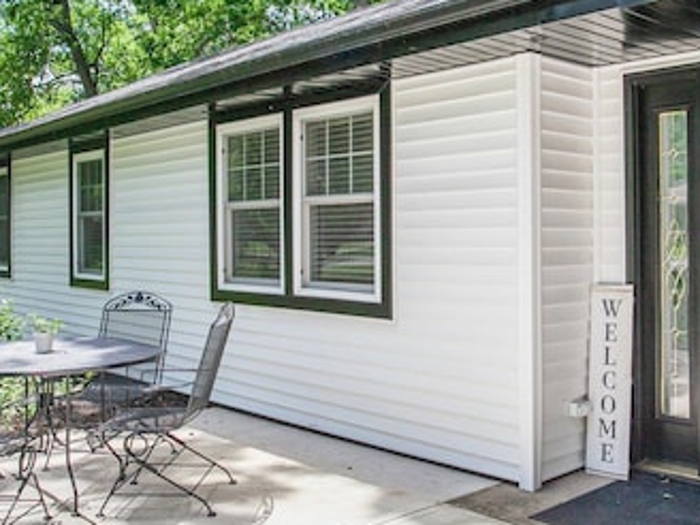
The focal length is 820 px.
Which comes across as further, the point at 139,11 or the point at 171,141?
the point at 139,11

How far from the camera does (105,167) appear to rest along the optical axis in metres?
8.32

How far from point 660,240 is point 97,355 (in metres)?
3.18

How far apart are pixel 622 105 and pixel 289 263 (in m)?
2.55

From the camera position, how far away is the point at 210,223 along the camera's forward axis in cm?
675

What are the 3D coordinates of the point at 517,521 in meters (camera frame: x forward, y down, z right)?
(3.85, 1.22, 0.80)

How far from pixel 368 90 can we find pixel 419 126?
1.67 ft

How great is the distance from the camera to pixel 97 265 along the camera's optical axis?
8790mm

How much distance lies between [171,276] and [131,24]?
12420mm

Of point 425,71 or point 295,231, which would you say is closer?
point 425,71

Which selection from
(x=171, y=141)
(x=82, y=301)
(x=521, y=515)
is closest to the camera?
(x=521, y=515)

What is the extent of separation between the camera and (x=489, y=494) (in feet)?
14.0

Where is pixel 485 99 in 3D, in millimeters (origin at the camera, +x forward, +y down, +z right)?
(4513, -915, 761)

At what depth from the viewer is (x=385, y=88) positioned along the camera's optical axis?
5.10 meters

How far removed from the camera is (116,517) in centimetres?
401

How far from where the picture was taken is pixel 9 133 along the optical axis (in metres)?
9.67

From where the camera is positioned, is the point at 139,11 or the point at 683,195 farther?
the point at 139,11

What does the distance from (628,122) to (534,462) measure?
1962mm

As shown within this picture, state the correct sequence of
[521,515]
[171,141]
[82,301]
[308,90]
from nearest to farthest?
[521,515], [308,90], [171,141], [82,301]

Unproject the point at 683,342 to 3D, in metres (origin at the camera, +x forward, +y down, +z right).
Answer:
(4.43, 0.44, 1.85)

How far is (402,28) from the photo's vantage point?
12.9 feet

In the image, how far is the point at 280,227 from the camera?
608 cm

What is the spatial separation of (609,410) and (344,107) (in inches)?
100
